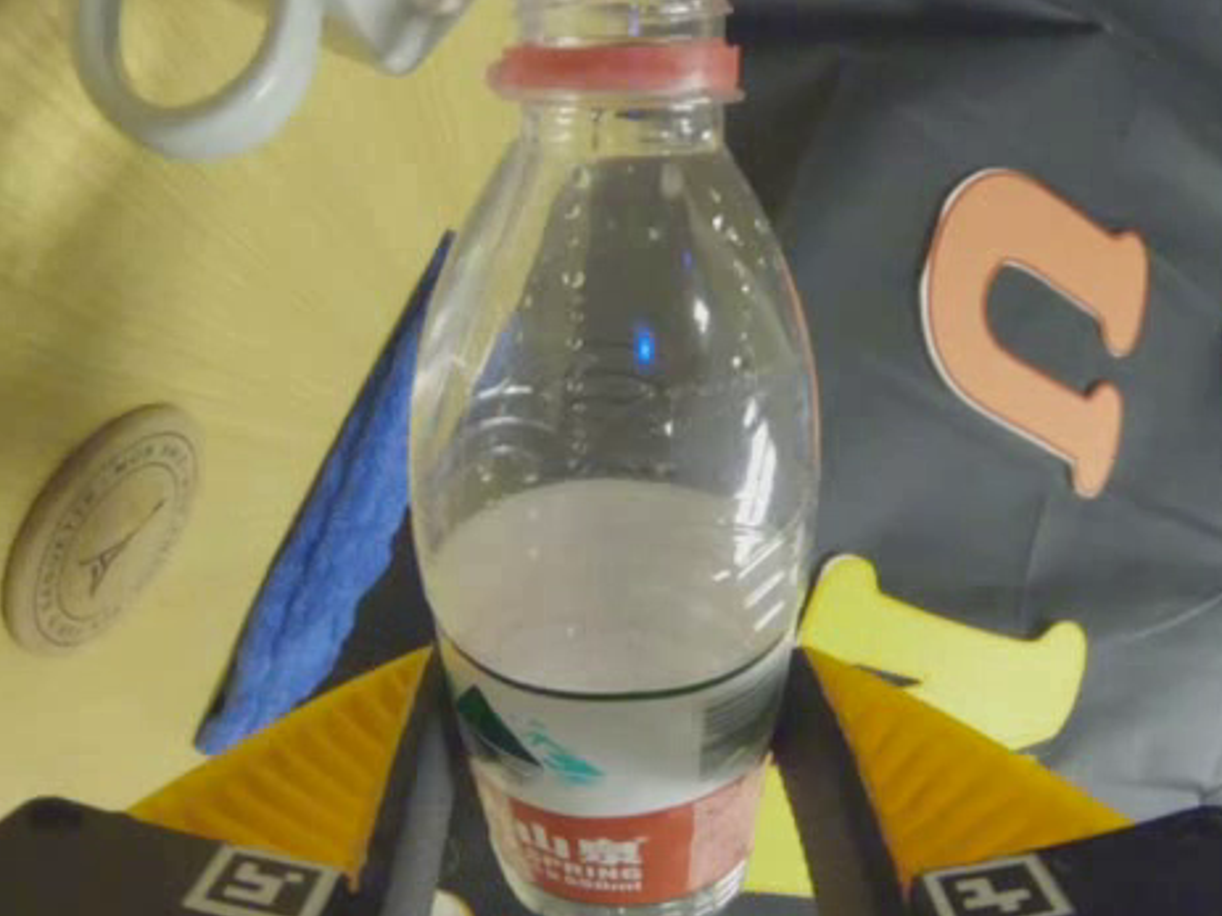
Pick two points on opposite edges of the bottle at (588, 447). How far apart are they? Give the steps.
True size ≈ 5.0 cm
Endpoints: (410, 447), (816, 447)
Size in pixels = 816 − 410 = 406 px
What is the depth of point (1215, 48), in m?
0.639
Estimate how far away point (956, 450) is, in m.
0.694
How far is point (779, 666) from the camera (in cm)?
11.7
